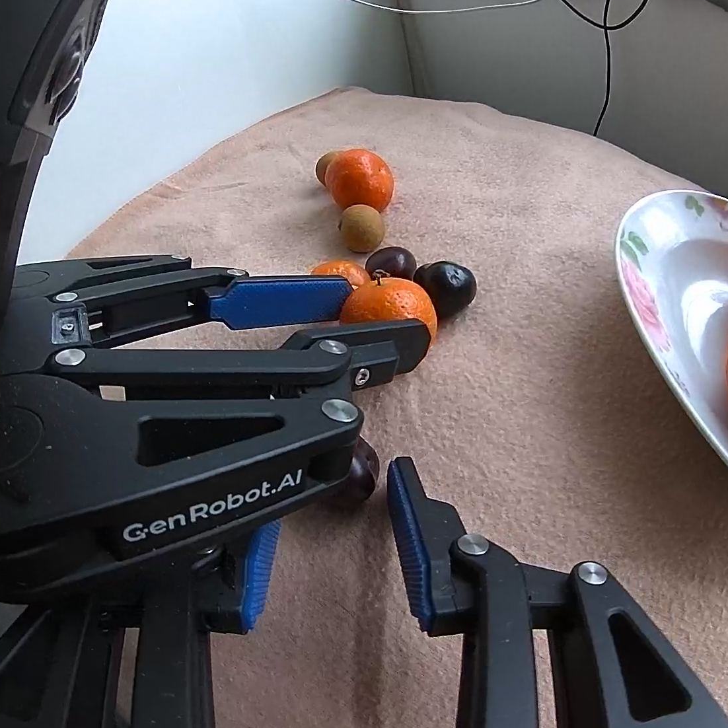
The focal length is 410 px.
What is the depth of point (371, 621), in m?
0.10
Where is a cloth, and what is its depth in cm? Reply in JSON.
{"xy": [536, 416], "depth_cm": 13.2}
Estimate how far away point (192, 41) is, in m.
0.26
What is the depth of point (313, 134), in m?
0.32
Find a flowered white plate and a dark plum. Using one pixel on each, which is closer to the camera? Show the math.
Flowered white plate: at (664, 306), depth ≈ 12.8 cm
Dark plum: at (448, 282), depth ≈ 15.6 cm
Depths: 12.8 < 15.6
Closer: flowered white plate
